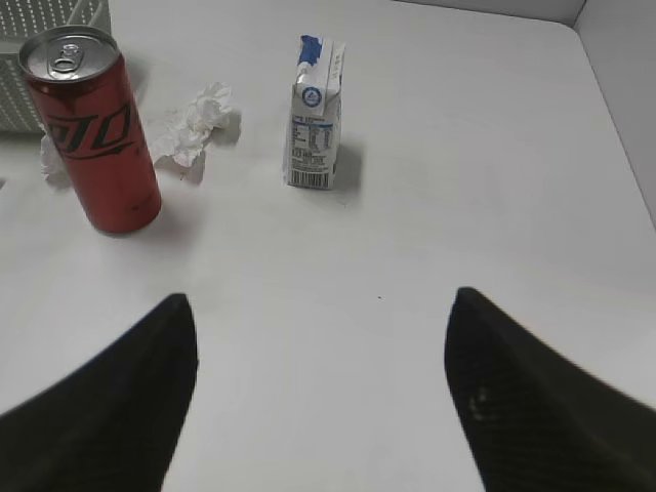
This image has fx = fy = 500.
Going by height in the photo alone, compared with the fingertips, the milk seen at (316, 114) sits higher.
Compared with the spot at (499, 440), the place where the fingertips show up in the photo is higher.
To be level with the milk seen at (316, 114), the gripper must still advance 10 in.
